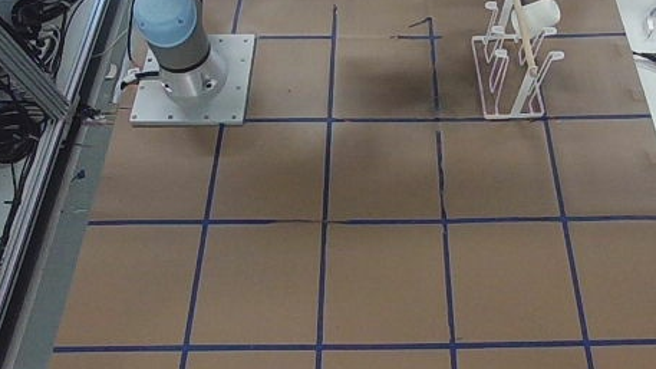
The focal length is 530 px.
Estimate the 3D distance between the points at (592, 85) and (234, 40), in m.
0.85
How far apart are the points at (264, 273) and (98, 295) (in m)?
0.31
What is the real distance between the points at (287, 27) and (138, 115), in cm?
40.6
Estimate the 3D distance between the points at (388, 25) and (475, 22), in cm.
21.7
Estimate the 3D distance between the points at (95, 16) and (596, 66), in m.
2.01
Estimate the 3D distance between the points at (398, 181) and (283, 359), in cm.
40.5
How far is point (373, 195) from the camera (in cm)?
108.9
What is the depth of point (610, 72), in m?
1.23
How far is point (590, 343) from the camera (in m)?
0.94
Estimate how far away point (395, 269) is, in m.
1.01
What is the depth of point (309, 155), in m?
1.14
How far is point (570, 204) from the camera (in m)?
1.07
